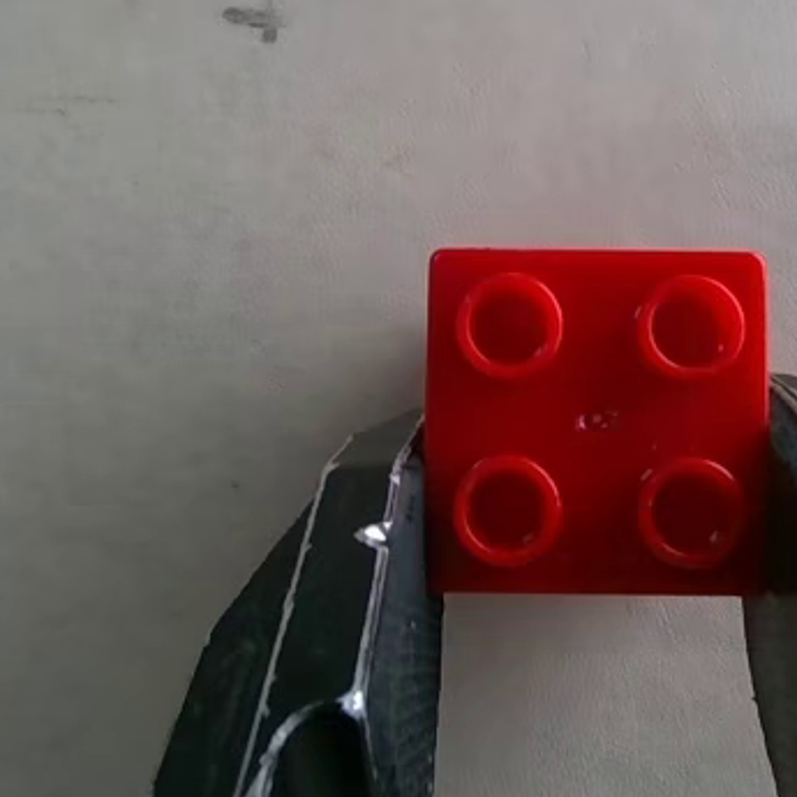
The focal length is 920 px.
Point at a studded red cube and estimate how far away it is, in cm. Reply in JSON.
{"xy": [597, 389], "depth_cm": 8.3}
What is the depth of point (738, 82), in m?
0.126
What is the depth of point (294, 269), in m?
0.119
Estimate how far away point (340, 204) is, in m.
0.121
